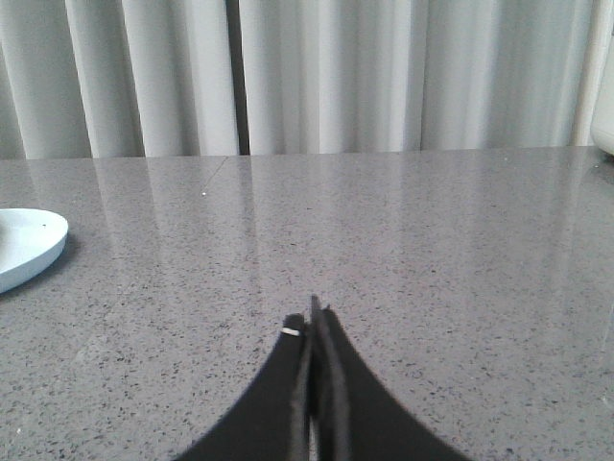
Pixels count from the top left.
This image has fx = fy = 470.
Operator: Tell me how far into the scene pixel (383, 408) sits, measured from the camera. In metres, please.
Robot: 0.073 metres
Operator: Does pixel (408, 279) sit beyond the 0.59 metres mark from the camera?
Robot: nope
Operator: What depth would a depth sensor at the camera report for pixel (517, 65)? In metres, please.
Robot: 0.727 metres
